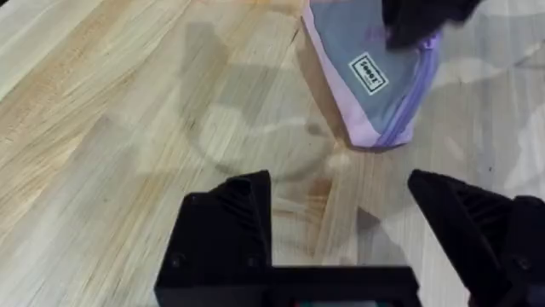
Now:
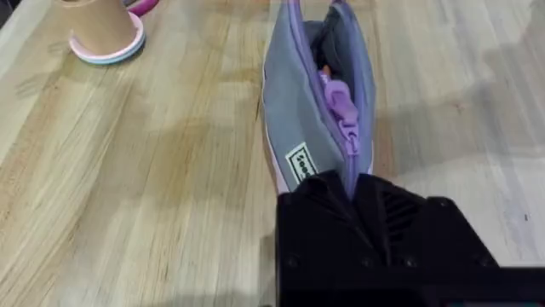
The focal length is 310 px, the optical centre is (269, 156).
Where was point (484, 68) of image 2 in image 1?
[491, 60]
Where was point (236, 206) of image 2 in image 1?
[258, 97]
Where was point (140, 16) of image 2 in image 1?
out of view
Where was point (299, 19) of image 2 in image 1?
out of view
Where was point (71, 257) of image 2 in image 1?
[123, 93]
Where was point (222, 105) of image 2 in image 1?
[266, 26]
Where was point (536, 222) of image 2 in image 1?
[497, 174]
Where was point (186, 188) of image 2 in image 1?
[222, 74]
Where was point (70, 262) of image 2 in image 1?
[121, 96]
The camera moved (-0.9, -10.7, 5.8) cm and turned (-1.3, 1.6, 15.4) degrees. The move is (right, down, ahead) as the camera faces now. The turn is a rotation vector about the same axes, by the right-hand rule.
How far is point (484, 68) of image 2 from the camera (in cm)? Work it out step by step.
Match in image 1: (491, 60)
Lens distortion: small
Without the rotation = (491, 60) rotated by (1.3, -1.6, -15.4) degrees = (446, 0)
Shift in y = 0 - 68 = -68 px
Pixels from centre = 0 - 156 = -156 px
Depth = (focal length * move down - pixels from centre * move ahead) / shift = (310 * (-10.7) - (-156) * 5.8) / (-68) = (-3317 - (-904.8)) / (-68) = -2412.2 / (-68) = 35.5 cm
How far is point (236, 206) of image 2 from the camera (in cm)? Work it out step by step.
Match in image 1: (258, 97)
Lens distortion: small
Without the rotation = (258, 97) rotated by (1.3, -1.6, -15.4) degrees = (233, 96)
Shift in y = 96 - 206 = -110 px
Pixels from centre = 96 - 156 = -60 px
Depth = (focal length * move down - pixels from centre * move ahead) / shift = (310 * (-10.7) - (-60) * 5.8) / (-110) = (-3317 - (-348)) / (-110) = -2969 / (-110) = 27.0 cm
